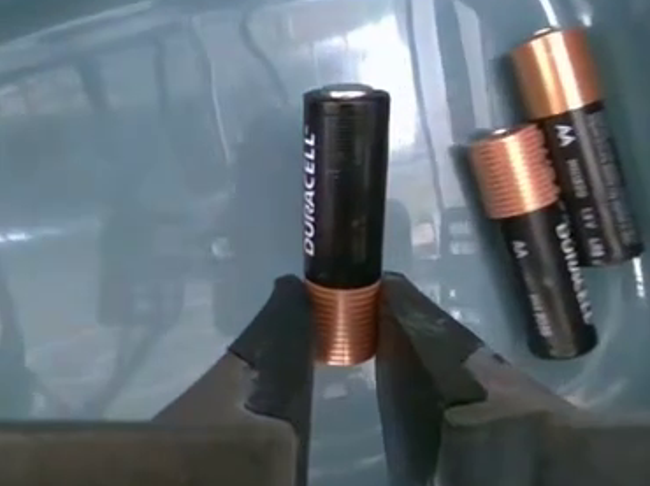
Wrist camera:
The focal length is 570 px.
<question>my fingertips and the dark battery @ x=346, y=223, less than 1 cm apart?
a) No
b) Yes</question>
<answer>a) No</answer>
